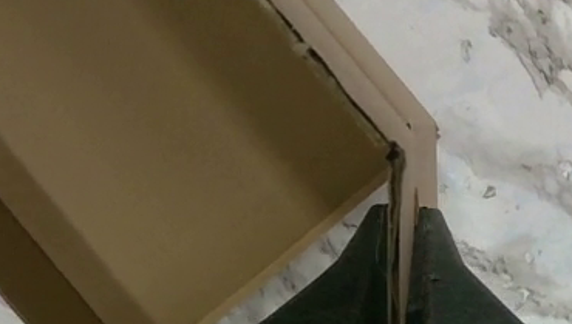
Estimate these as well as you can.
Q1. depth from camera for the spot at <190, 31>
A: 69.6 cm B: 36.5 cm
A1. B

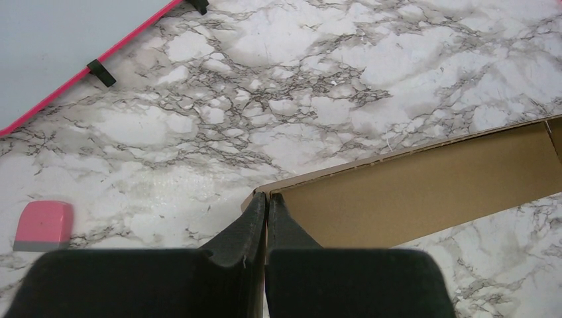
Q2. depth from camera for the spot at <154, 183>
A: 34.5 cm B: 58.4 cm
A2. A

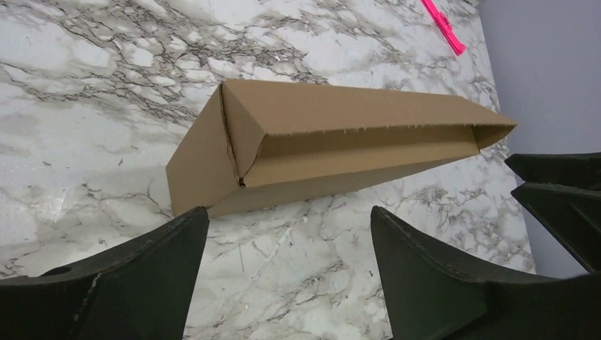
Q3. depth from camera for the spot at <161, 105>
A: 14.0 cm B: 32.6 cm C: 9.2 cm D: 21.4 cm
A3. B

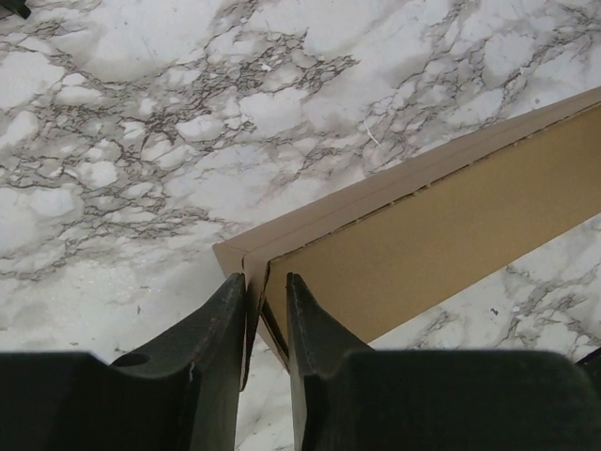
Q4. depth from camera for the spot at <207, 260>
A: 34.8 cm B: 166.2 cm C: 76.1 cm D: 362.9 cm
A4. A

